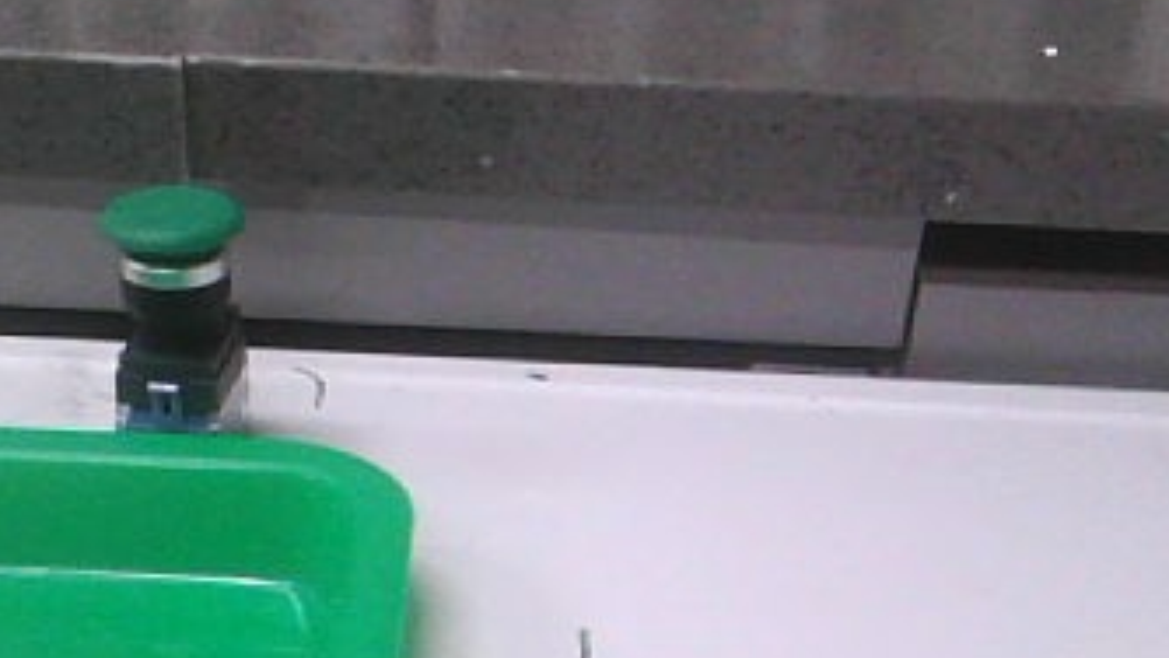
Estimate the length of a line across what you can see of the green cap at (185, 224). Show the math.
Physical span ≈ 3.6 cm
Edge pixels: (103, 224), (243, 224)
Span in the image = 243 - 103 = 140 px
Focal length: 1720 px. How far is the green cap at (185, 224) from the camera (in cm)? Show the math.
Distance = focal length × physical span / span in the image = 1720 × 3.6 / 140 = 44.2 cm
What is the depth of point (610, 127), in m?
0.509
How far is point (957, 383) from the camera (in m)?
0.556
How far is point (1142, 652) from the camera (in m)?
0.423
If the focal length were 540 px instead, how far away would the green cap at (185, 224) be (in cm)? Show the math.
Distance = focal length × physical span / span in the image = 540 × 3.6 / 140 = 13.9 cm
